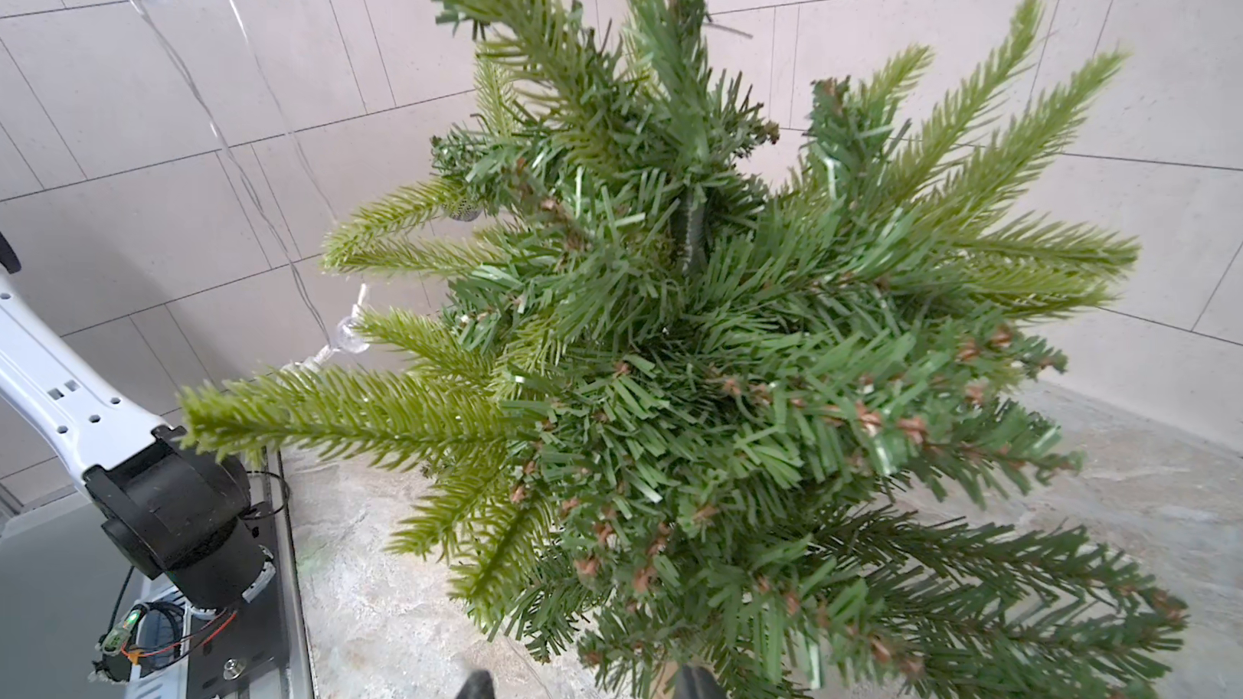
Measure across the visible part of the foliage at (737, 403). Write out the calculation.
Real size ≈ 21.5 cm
Opposite edges: (609, 686), (895, 56)
Apparent size = √((895 - 609)² + (686 - 56)²) = 692 px
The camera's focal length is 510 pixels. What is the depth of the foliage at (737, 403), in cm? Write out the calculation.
Distance = focal length × real size / apparent size = 510 × 21.5 / 692 = 15.8 cm
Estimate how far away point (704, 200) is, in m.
0.158
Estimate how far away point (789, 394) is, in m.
0.127
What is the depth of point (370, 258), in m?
0.200
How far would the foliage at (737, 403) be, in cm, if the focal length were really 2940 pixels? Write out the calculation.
Distance = focal length × real size / apparent size = 2940 × 21.5 / 692 = 91.3 cm
